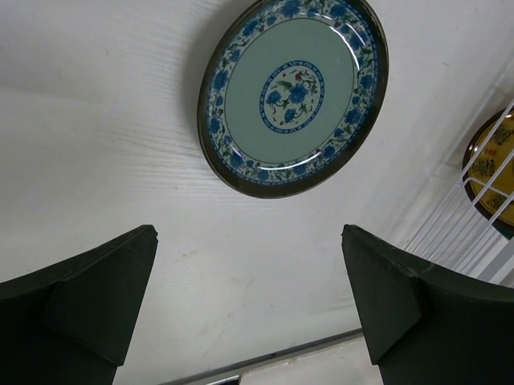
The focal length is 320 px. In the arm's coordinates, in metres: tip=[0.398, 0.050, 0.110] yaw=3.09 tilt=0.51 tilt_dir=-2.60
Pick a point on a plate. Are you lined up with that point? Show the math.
Plate: at (293, 90)
Where the gripper would land: (193, 150)
Error right in the image ≈ 0.075 m
Error up in the image ≈ 0.034 m
Image right, in the arm's axes = (cos(yaw), sin(yaw)) = (cos(3.09), sin(3.09)) = (-0.999, 0.052)
Image up, in the arm's axes = (-sin(yaw), cos(yaw)) = (-0.052, -0.999)
Move = error right · image right + error up · image up = 0.075 · (-0.999, 0.052) + 0.034 · (-0.052, -0.999) = (-0.077, -0.030) m
New position = tip + move = (0.398, 0.050) + (-0.077, -0.030) = (0.321, 0.020) m
Length of the move = √((-0.077)² + (-0.030)²) = 0.083 m
Lined up (within 0.02 m)? 0.083 ≥ 0.02, so no
